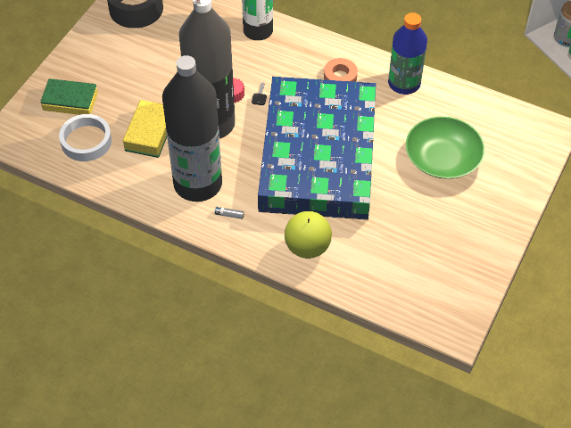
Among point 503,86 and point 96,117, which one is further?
point 503,86

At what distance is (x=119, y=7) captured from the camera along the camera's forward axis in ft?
7.199

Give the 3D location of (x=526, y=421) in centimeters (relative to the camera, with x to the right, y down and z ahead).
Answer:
(55.8, 47.9, 258.5)

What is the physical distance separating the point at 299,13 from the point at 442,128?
1.383 metres

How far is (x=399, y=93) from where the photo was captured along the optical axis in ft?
6.988

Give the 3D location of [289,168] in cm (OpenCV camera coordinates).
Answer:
(0.7, -7.9, 196.1)

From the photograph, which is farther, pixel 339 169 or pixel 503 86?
pixel 503 86

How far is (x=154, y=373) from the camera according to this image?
8.704 feet

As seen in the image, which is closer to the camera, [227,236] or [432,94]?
[227,236]

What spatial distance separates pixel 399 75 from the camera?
2.092 metres

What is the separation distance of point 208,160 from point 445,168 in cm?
43.8

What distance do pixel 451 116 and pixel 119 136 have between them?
2.035ft

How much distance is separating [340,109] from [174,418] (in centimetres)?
93.0

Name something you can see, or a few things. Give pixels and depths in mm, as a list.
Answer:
- box (318,148): 1988 mm
- bottle (193,133): 1827 mm

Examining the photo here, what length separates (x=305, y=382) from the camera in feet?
8.660

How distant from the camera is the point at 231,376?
2.648 m

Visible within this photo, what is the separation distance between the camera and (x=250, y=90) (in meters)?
2.134

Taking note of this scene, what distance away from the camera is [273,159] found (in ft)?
6.476
